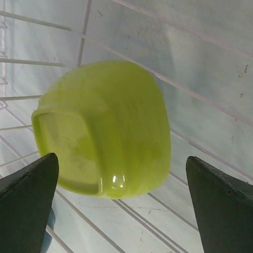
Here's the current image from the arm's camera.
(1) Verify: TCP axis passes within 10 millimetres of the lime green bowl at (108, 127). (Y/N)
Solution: N
